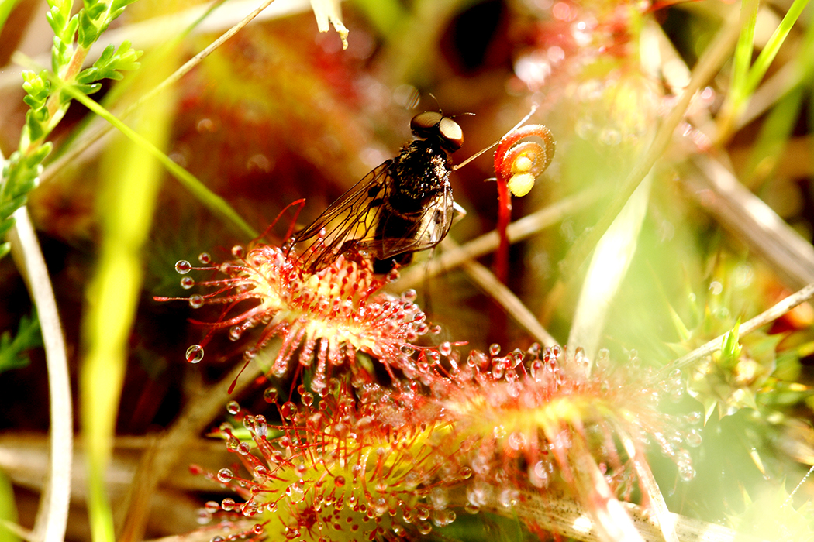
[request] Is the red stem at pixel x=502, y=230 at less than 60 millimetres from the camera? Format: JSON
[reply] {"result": true}
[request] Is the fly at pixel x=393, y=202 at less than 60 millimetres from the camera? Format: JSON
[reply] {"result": true}
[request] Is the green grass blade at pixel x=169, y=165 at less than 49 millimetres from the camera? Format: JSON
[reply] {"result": true}
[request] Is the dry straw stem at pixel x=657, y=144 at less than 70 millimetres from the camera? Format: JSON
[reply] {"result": true}
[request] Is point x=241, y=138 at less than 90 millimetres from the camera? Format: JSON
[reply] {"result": true}
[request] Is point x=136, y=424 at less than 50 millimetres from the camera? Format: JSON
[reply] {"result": true}
